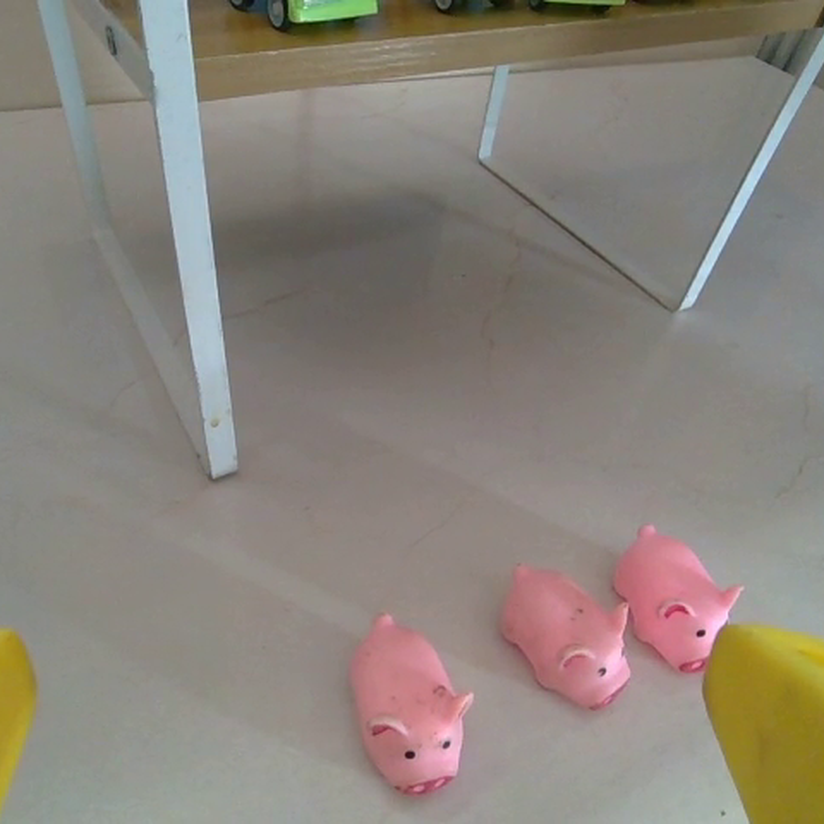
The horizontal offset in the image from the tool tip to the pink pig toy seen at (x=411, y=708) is 1.4 centimetres to the right.
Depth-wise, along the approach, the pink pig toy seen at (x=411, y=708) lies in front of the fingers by 6.9 centimetres.
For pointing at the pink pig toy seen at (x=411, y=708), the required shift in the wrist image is down.
